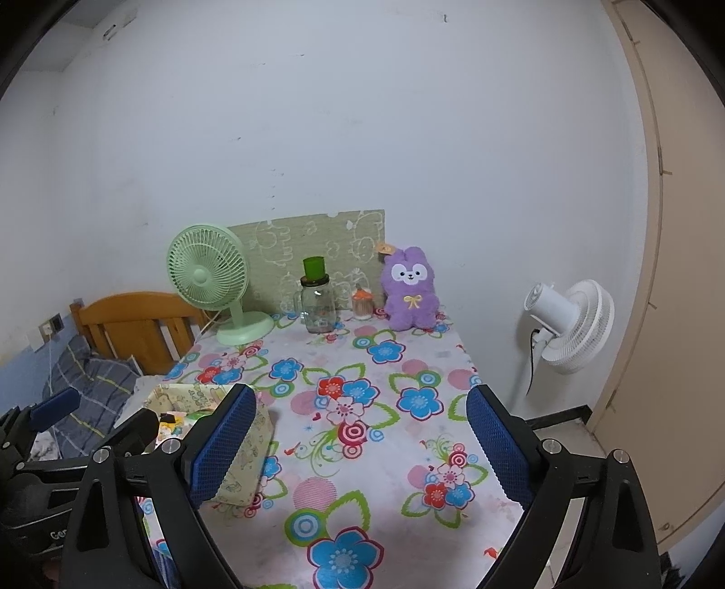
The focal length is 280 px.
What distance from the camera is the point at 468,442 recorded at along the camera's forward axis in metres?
0.364

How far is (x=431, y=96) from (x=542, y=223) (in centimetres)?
50.2

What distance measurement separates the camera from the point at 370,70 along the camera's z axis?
548mm

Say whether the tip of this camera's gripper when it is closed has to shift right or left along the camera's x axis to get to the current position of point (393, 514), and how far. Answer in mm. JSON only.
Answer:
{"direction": "right", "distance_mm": 40}

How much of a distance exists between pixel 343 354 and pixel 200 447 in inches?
21.64

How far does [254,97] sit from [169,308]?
2.444ft

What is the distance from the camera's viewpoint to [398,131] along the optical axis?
0.627 m

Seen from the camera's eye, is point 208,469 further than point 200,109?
No

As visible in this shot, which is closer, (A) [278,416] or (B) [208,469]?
(B) [208,469]

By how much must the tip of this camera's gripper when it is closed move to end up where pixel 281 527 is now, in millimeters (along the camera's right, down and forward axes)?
(-100, 234, 131)

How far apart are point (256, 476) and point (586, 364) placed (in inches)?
30.89

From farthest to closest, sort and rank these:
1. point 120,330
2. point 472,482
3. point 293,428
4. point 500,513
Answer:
point 120,330 > point 293,428 > point 472,482 > point 500,513

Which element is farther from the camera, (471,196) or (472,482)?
(471,196)

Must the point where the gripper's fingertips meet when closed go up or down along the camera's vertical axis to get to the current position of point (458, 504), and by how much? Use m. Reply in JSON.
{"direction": "down", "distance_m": 0.207}

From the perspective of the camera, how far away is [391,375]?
21.15 inches

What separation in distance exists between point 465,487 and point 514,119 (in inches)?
35.31

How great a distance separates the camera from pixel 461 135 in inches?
24.39

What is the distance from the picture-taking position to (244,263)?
1.924 feet

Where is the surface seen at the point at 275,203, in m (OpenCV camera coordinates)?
(-0.238, -0.299, 0.717)

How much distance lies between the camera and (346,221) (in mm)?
737

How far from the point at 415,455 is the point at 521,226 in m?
0.713

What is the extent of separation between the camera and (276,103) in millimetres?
588

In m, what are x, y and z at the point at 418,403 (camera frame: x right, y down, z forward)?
(0.100, 0.160, 0.457)

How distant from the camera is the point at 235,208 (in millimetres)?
720

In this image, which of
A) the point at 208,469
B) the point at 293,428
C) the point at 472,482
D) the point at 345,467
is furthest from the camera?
the point at 293,428

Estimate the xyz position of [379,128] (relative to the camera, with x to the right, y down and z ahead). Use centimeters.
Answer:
(5.2, -48.2, 62.5)

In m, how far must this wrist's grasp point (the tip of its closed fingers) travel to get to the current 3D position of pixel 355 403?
0.368
